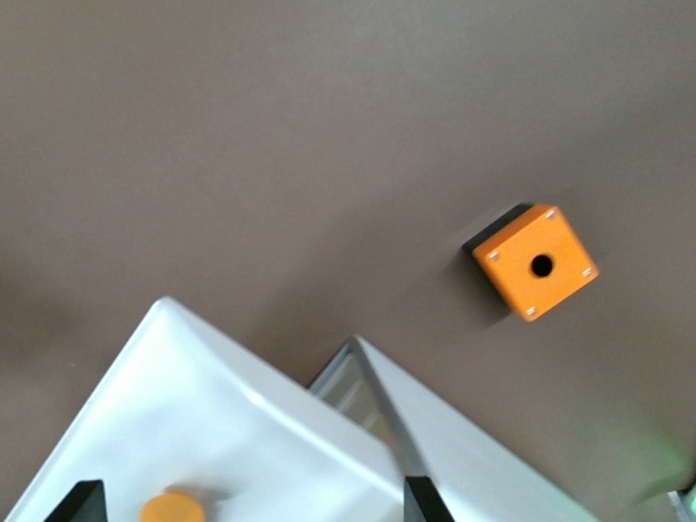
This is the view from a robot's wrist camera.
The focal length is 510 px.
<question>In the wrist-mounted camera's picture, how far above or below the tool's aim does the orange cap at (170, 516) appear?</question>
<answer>down 3.3 in</answer>
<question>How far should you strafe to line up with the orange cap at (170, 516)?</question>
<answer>left 2.3 in</answer>
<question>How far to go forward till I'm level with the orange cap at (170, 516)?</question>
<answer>roughly 5.0 in</answer>
